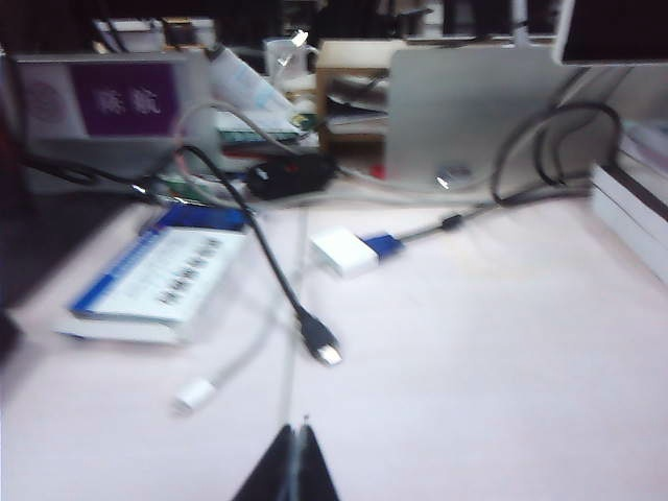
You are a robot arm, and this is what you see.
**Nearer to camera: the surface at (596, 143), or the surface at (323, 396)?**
surface at (323, 396)

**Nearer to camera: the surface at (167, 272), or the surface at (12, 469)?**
surface at (12, 469)

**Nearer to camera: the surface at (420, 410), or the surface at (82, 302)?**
surface at (420, 410)

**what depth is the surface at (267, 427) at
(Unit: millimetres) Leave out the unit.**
292

